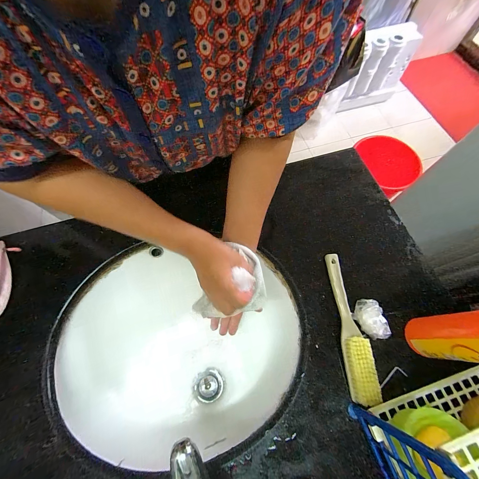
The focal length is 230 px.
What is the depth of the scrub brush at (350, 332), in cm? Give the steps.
Opposite edges: (335, 253), (368, 407)
Real span across the line of sight ≈ 25.3 cm
Span in the image = √((368 - 335)² + (407 - 253)²) = 157 px
Depth = focal length × real span / span in the image = 230 × 25.3 / 157 = 37.1 cm
